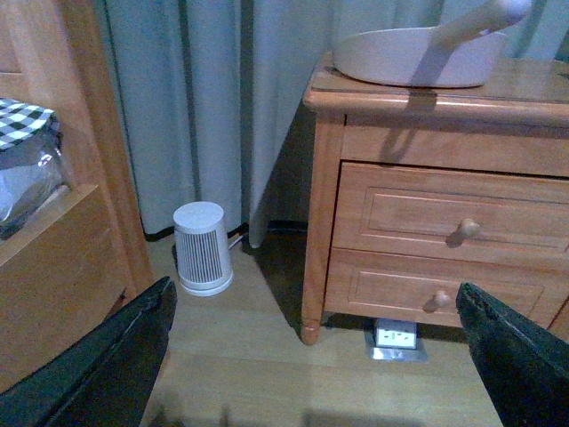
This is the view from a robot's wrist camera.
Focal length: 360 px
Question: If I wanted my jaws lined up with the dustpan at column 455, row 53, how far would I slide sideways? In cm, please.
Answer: Probably 18.8 cm right.

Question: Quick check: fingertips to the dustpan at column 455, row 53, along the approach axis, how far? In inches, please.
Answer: Approximately 14.4 in.

